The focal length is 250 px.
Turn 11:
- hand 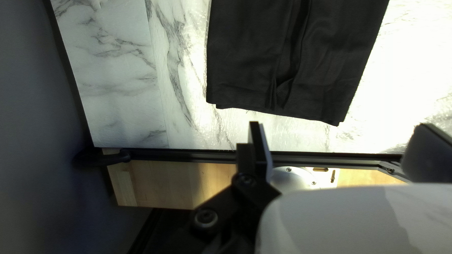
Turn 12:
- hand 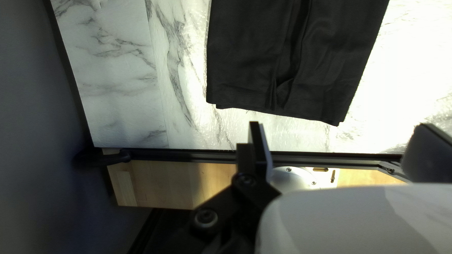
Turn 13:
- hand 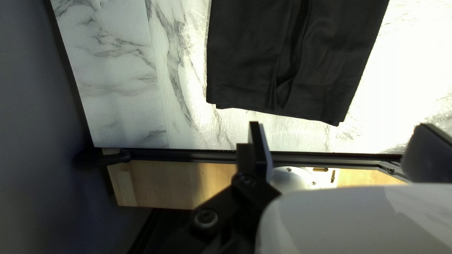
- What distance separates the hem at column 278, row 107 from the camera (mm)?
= 428
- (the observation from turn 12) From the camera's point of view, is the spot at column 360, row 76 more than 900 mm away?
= no
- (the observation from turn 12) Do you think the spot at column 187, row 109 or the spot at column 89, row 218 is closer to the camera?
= spot at column 187, row 109
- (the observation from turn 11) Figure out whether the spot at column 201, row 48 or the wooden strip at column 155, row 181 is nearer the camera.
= spot at column 201, row 48
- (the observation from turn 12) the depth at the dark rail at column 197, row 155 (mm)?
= 490
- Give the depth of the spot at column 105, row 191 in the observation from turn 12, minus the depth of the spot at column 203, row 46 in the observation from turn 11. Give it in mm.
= 205
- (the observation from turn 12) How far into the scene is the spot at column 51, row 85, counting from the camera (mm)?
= 451
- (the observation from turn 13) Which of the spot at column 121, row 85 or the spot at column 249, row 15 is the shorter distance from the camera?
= spot at column 249, row 15
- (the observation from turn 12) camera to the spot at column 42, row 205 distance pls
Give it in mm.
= 443
